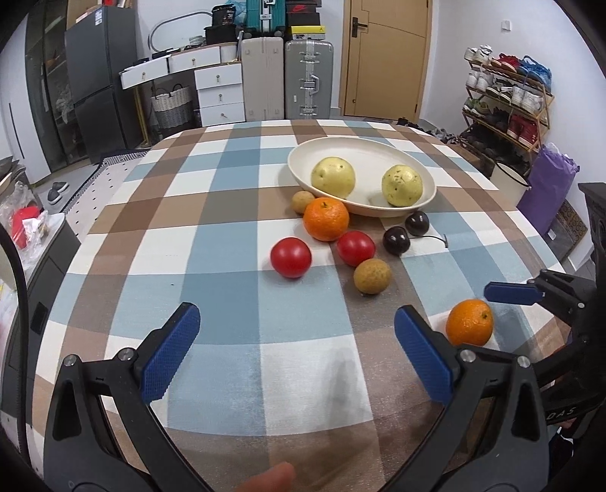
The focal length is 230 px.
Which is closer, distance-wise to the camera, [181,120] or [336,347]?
[336,347]

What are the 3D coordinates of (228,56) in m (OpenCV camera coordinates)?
(-0.621, -1.660, 1.589)

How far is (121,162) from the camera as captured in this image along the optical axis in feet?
5.941

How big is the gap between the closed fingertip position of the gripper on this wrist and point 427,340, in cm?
7.6

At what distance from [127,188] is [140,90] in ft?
8.044

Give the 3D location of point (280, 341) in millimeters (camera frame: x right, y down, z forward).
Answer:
(-14, 87, 183)

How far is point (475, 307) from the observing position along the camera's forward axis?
160mm

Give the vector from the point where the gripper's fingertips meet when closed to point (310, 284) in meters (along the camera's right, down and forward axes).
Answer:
(0.014, 0.011, 0.096)

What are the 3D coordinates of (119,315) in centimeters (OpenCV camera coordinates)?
(-18.6, 8.2, 18.2)

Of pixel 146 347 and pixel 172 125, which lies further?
pixel 172 125

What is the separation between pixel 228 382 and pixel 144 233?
0.231 metres

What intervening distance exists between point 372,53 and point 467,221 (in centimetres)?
294.3

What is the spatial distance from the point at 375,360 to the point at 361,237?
0.394 feet

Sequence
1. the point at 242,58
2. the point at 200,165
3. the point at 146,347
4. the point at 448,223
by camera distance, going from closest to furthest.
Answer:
the point at 146,347, the point at 448,223, the point at 200,165, the point at 242,58

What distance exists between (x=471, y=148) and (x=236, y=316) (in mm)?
2300

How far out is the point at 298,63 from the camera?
67.65 inches

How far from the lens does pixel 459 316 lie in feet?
0.532

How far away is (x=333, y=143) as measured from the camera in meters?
0.433

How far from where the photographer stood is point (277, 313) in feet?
0.663

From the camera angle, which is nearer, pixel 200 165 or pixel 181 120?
pixel 200 165

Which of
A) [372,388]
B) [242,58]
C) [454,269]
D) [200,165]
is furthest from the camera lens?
[242,58]

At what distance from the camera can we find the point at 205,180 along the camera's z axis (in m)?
0.368

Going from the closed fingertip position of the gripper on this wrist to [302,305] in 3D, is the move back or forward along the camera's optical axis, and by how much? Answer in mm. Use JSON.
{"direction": "forward", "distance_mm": 78}

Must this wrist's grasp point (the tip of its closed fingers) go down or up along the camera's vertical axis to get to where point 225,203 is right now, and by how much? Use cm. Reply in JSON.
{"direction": "up", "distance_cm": 8.4}

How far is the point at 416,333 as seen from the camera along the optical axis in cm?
8.4

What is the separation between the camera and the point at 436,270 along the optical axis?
23.8cm

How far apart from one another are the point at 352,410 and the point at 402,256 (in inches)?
7.09
